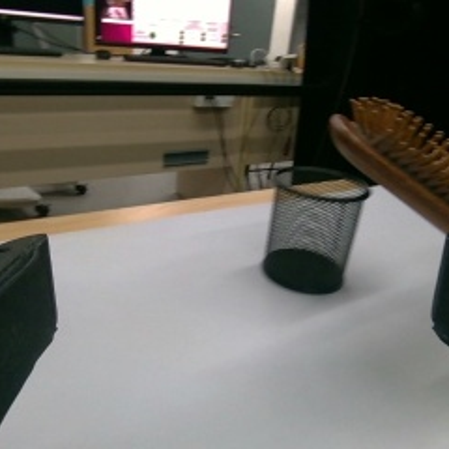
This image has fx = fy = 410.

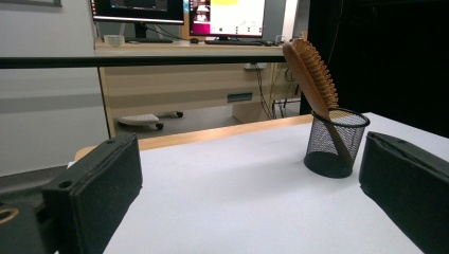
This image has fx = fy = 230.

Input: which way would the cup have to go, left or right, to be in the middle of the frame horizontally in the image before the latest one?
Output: left
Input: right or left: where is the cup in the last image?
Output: right
